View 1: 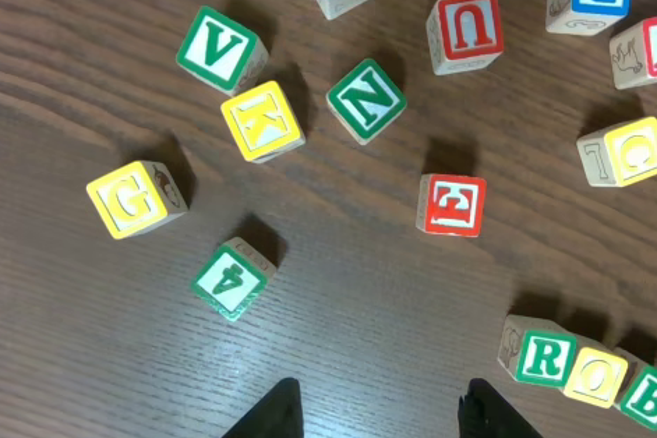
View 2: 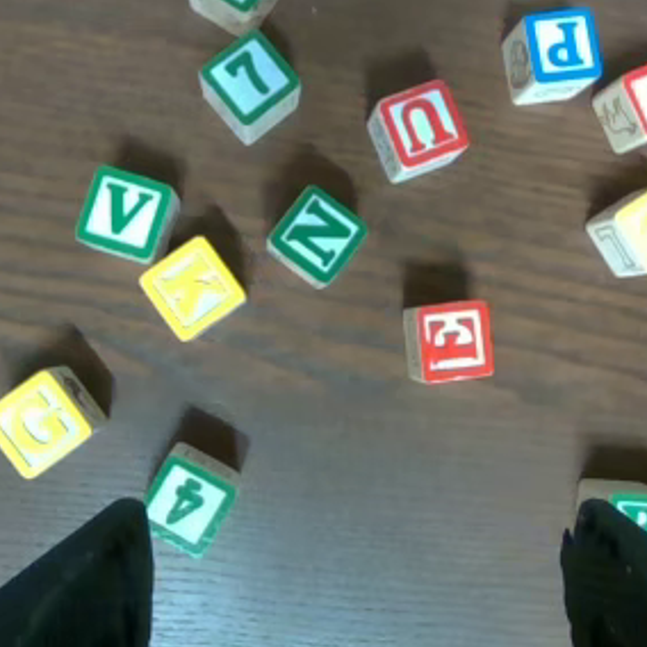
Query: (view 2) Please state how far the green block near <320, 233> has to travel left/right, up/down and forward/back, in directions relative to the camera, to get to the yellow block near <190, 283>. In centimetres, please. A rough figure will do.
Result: left: 5, down: 2, back: 1
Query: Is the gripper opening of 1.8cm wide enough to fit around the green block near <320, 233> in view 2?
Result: no
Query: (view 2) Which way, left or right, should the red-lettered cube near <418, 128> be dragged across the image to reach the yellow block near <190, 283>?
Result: left
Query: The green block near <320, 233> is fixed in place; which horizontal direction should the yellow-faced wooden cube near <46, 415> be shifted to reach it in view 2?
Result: right
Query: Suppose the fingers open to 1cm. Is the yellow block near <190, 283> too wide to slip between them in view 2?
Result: yes
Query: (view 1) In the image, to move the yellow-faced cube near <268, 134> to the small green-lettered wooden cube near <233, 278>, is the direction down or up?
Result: down
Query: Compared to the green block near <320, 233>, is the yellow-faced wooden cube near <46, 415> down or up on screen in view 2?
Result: down
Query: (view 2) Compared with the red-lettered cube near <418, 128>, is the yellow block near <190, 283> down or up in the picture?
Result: down
